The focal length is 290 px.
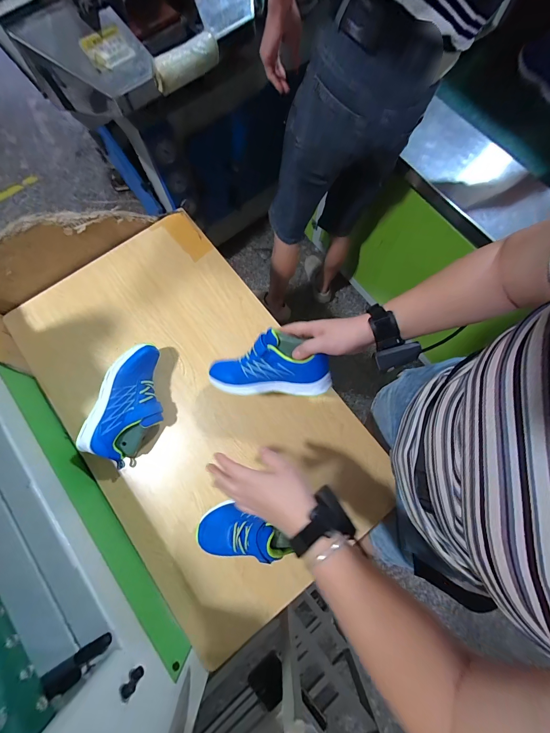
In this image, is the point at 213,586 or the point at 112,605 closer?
the point at 112,605

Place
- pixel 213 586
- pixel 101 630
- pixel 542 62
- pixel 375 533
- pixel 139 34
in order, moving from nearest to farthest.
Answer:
pixel 101 630, pixel 213 586, pixel 375 533, pixel 139 34, pixel 542 62

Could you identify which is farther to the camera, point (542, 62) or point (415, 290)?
point (542, 62)

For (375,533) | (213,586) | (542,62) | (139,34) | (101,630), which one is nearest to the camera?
(101,630)

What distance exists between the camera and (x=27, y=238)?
571 mm

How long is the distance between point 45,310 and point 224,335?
0.396m

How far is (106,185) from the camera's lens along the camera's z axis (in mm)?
1763

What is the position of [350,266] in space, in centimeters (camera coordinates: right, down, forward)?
(32.3, -42.8, 125.1)

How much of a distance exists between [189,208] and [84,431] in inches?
38.28

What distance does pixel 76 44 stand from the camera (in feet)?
1.785

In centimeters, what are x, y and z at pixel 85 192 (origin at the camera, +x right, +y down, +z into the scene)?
(-110.2, -100.8, 169.9)

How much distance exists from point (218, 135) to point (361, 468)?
1.130 meters

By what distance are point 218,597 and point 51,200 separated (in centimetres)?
216.5

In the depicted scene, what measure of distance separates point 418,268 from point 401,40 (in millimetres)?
739

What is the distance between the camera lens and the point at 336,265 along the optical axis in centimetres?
122.4

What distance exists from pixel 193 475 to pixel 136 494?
0.118 m

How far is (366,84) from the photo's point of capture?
56.2 cm

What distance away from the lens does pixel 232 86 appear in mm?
831

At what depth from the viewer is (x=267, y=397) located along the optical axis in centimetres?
59.0

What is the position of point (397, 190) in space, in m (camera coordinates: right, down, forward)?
(0.366, -0.527, 0.876)

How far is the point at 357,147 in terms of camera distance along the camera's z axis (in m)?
0.643

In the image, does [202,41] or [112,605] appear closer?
[112,605]

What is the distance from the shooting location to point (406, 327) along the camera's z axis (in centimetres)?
44.7
